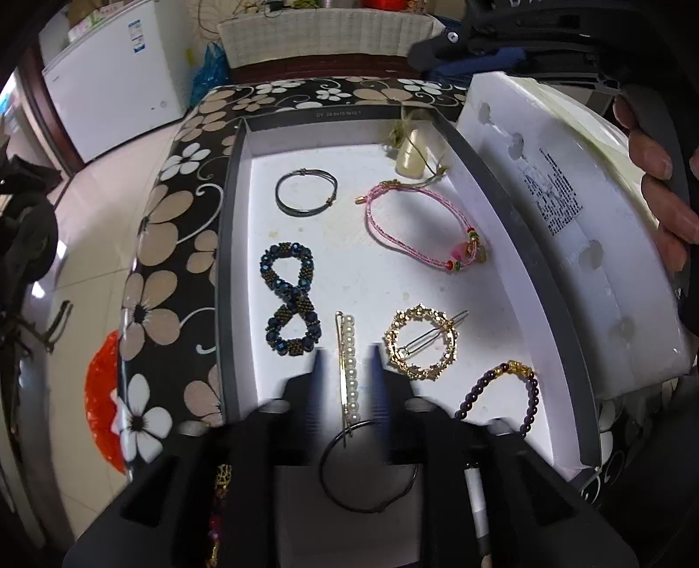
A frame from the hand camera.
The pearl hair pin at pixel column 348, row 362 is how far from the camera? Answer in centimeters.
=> The camera is separated from the pearl hair pin at pixel column 348, row 362 by 13.1cm.
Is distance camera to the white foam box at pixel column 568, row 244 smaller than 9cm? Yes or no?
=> no
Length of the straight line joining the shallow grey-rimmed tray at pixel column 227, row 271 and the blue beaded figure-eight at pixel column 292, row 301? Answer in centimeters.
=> distance from the shallow grey-rimmed tray at pixel column 227, row 271 to the blue beaded figure-eight at pixel column 292, row 301 is roughly 3.8cm
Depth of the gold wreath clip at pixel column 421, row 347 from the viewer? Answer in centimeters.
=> The z-distance from the camera to the gold wreath clip at pixel column 421, row 347 is 13.3cm.
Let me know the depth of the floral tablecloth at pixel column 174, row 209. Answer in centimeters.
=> The floral tablecloth at pixel column 174, row 209 sits 17.6cm from the camera.
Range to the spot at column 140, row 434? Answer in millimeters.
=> From the viewpoint of this photo, the spot at column 140, row 434 is 105mm away.
